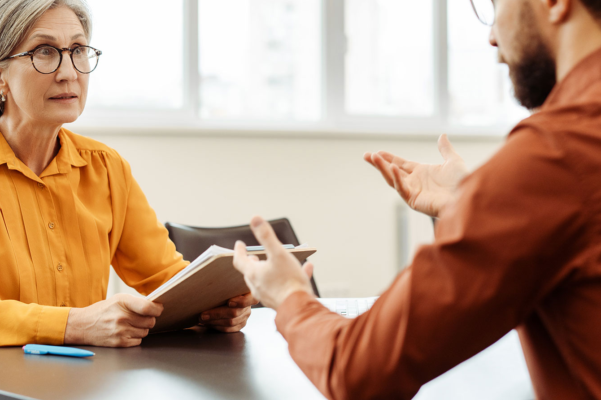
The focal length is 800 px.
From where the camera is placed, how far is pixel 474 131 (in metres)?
5.32

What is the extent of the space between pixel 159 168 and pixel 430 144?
73.7 inches

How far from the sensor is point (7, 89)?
6.02ft

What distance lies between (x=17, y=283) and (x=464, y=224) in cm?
113

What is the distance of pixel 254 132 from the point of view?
14.3ft

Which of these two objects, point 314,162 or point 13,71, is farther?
point 314,162

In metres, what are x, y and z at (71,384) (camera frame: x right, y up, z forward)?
(-0.32, -0.26, 1.10)

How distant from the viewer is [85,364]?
1248 mm

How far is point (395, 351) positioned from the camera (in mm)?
889

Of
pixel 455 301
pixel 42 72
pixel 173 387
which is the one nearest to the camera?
pixel 455 301

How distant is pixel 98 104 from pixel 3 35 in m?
2.32

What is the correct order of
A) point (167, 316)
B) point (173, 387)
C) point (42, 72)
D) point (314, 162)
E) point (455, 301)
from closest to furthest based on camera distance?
point (455, 301), point (173, 387), point (167, 316), point (42, 72), point (314, 162)

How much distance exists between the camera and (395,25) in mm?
5138

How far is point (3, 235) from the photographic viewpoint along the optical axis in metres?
1.67

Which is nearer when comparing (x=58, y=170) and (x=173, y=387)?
(x=173, y=387)

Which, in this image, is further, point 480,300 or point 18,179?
point 18,179

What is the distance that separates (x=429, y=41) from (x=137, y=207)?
3671 mm

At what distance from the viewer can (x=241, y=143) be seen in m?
4.34

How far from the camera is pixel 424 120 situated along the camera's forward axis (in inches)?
205

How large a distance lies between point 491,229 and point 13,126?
1311 millimetres

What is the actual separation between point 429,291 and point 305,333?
0.62ft

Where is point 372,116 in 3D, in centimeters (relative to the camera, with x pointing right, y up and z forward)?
(45, 53, 501)

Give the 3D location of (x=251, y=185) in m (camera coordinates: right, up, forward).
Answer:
(-0.27, 0.08, 4.37)
